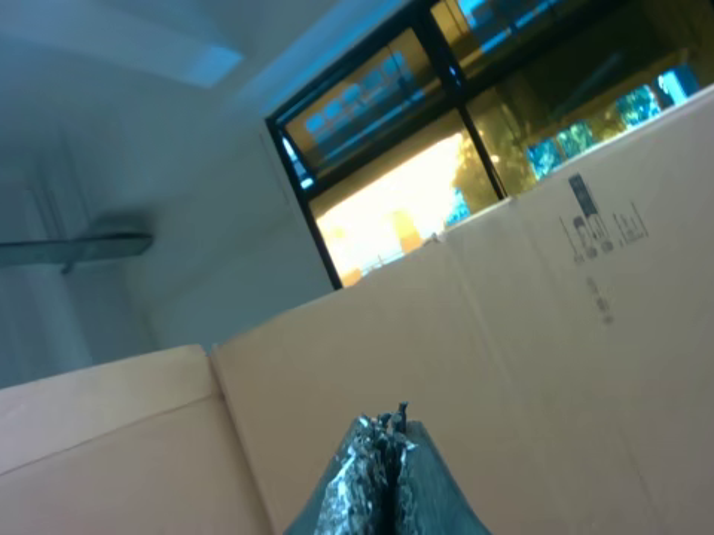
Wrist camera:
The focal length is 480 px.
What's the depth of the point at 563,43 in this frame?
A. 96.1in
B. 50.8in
A.
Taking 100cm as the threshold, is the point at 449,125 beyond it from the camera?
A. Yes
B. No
A.
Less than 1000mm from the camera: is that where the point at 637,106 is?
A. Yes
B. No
B.
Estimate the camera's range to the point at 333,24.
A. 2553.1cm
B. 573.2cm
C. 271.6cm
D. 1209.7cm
C.
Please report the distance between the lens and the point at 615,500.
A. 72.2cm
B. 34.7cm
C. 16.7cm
A.
